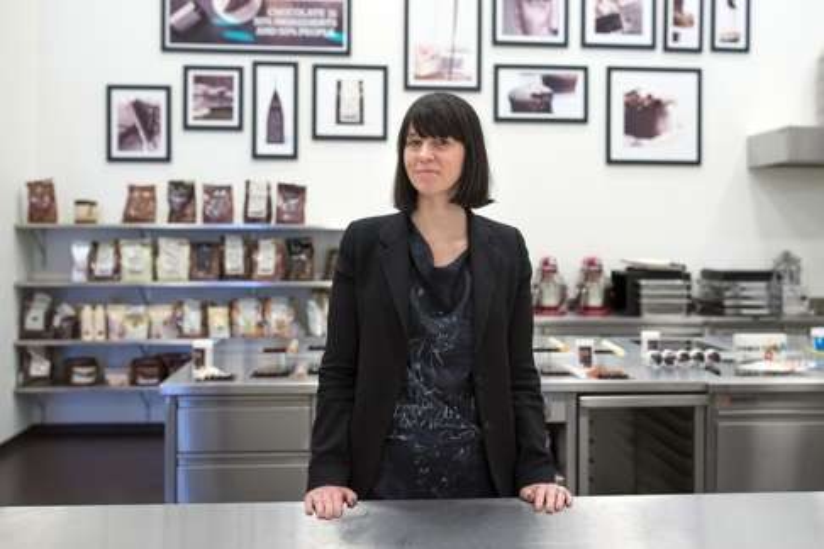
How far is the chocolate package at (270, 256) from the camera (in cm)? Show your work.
Edges: (268, 237), (268, 280)
Actual size ≈ 26.5 cm
Apparent size = 280 - 237 = 43 px
Focal length ≈ 820 px
Depth = focal length · actual size / apparent size = 820 · 26.5 / 43 = 505.3 cm
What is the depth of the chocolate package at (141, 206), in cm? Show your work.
Edges: (139, 184), (139, 223)
Actual size ≈ 24.3 cm
Apparent size = 223 - 184 = 39 px
Depth = focal length · actual size / apparent size = 820 · 24.3 / 39 = 510.9 cm
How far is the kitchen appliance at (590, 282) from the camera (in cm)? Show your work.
Edges: (593, 256), (590, 315)
Actual size ≈ 37.8 cm
Apparent size = √((593 - 590)² + (315 - 256)²) = 59 px
Depth = focal length · actual size / apparent size = 820 · 37.8 / 59 = 525.4 cm
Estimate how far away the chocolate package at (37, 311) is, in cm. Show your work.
Edges: (39, 291), (34, 338)
Actual size ≈ 29.2 cm
Apparent size = √((39 - 34)² + (338 - 291)²) = 47 px
Depth = focal length · actual size / apparent size = 820 · 29.2 / 47 = 509.4 cm
